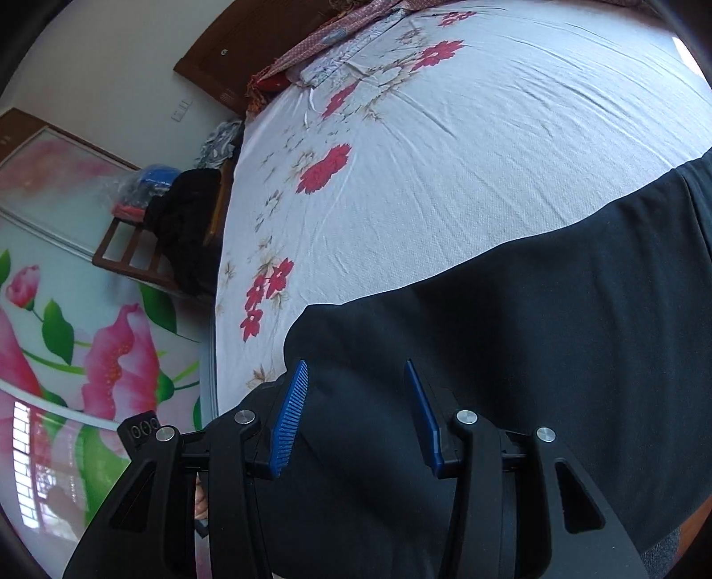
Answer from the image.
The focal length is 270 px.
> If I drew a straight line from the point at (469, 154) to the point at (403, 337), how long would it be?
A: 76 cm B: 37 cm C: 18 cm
C
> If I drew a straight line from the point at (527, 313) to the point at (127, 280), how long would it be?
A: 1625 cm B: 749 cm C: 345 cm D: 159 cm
D
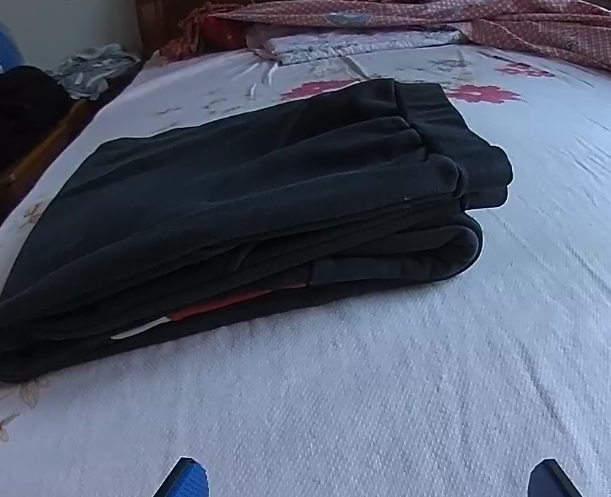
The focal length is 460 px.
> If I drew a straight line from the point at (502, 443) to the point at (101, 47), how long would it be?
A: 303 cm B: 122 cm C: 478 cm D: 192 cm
D
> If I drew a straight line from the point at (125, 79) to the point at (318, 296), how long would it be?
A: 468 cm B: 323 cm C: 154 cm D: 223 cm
C
